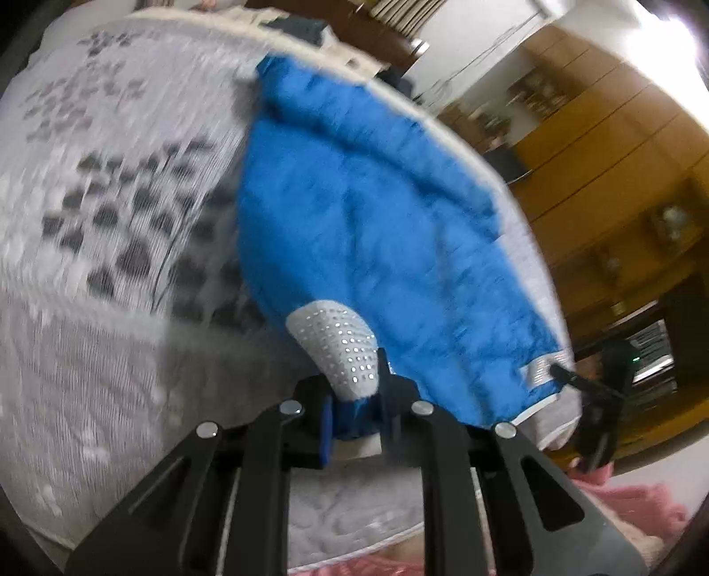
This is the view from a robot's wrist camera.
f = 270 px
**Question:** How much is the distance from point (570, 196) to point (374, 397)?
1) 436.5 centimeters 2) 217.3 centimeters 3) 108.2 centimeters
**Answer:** 2) 217.3 centimeters

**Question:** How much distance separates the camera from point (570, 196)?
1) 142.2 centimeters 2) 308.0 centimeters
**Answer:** 1) 142.2 centimeters

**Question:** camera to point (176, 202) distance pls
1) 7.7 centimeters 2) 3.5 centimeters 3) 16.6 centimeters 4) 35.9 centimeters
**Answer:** 3) 16.6 centimeters

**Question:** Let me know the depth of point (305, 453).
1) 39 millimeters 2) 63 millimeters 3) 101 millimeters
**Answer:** 2) 63 millimeters

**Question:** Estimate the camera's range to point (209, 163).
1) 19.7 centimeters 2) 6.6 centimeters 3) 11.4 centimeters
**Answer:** 1) 19.7 centimeters

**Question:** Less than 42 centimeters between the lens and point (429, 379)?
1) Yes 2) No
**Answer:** 1) Yes

